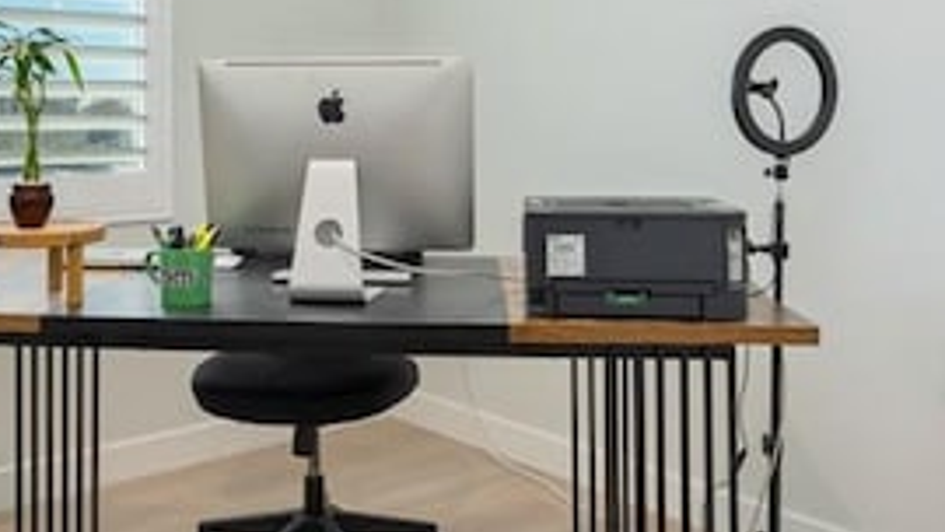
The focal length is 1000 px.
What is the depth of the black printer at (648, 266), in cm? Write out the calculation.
Opposite edges: (523, 259), (748, 259)
Actual span ≈ 39.9 cm
Apparent span = 748 - 523 = 225 px
Distance from the camera = focal length * actual span / apparent span = 1000 * 39.9 / 225 = 177.3 cm
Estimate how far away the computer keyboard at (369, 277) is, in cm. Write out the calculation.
Opposite edges: (271, 279), (414, 279)
Actual span ≈ 31.3 cm
Apparent span = 414 - 271 = 143 px
Distance from the camera = focal length * actual span / apparent span = 1000 * 31.3 / 143 = 218.9 cm
